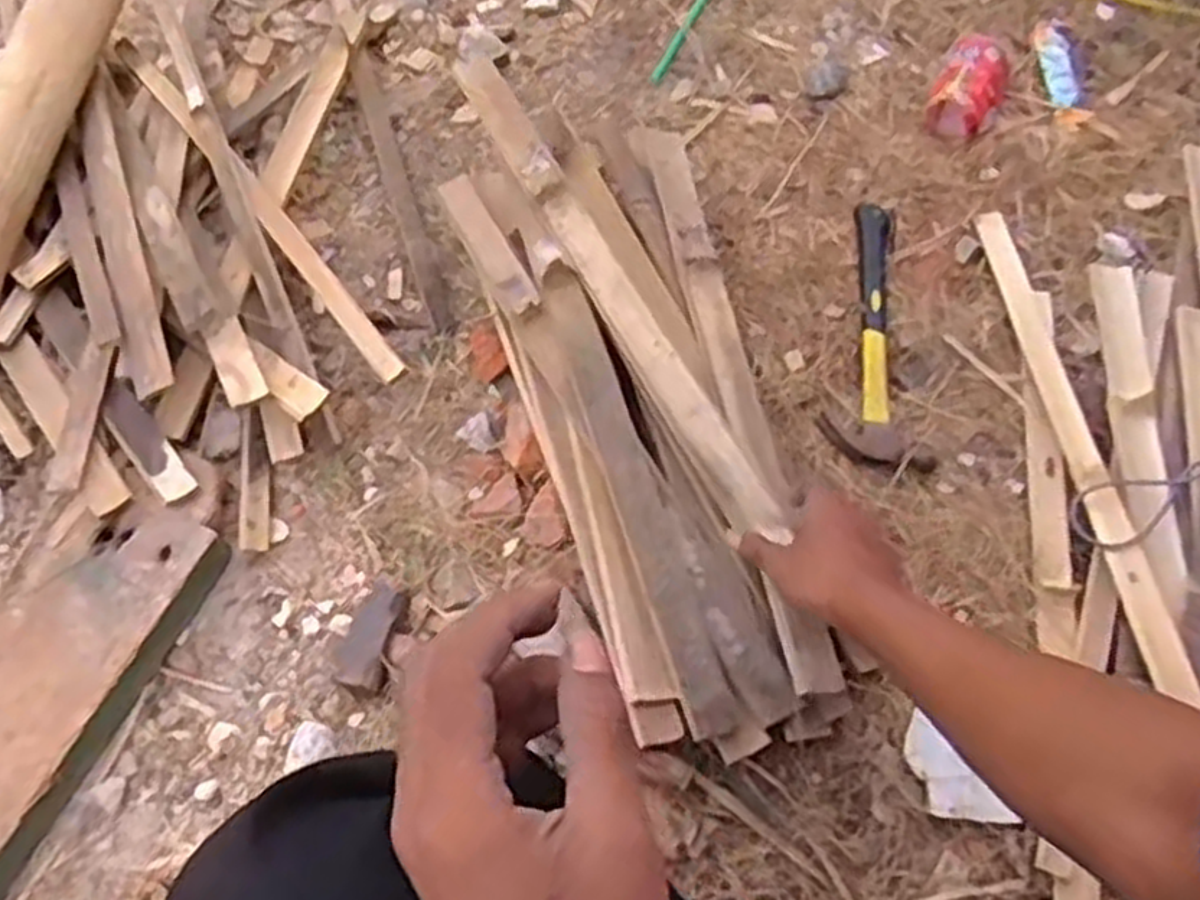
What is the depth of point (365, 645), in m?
0.761
